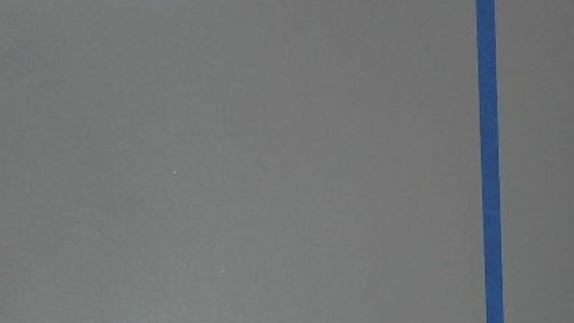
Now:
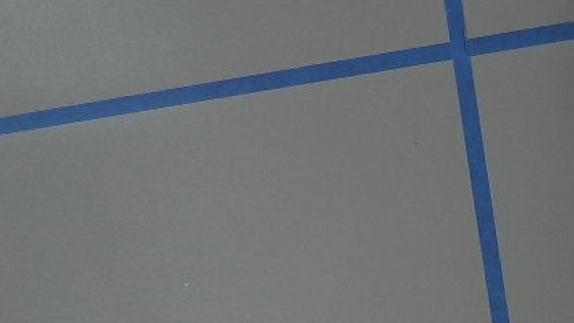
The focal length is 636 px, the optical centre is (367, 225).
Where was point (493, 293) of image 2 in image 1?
[487, 211]
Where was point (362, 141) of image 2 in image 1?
[370, 40]
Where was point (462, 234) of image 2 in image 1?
[463, 148]
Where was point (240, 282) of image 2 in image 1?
[230, 176]
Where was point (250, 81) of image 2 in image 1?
out of view
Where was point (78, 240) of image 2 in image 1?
[64, 116]
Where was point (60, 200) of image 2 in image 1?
[48, 72]
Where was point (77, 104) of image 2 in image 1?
out of view
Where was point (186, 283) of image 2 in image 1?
[175, 172]
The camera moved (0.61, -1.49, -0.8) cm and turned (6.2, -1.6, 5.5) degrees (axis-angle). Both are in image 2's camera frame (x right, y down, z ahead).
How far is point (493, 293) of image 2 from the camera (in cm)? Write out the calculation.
Match in image 1: (487, 211)
Lens distortion: small
With the camera's turn undone = (487, 211) rotated by (-6.2, 1.6, -5.5) degrees = (507, 268)
Disparity in y = 268 - 293 = -25 px
Pixels from centre = 268 - 225 = 43 px
Depth = (focal length · move down - pixels from centre · move ahead) / disparity = (636 · (-1.49) - 43 · (-0.8)) / (-25) = (-947.64 - (-34.4)) / (-25) = -913.24 / (-25) = 36.5 cm
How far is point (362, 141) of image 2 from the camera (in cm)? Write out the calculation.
Match in image 1: (370, 40)
Lens distortion: small
With the camera's turn undone = (370, 40) rotated by (-6.2, 1.6, -5.5) degrees = (373, 112)
Disparity in y = 112 - 141 = -29 px
Pixels from centre = 112 - 225 = -113 px
Depth = (focal length · move down - pixels from centre · move ahead) / disparity = (636 · (-1.49) - (-113) · (-0.8)) / (-29) = (-947.64 - 90.4) / (-29) = -1038.04 / (-29) = 35.8 cm
